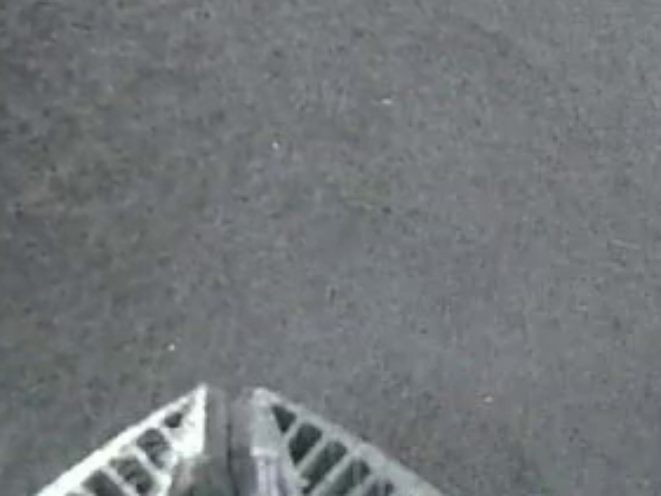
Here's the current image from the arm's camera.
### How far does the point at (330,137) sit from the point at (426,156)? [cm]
roughly 1.9 cm

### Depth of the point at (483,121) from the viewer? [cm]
roughly 20.6 cm

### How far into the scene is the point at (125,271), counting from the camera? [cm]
roughly 17.8 cm

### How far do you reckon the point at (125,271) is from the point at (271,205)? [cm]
roughly 2.9 cm

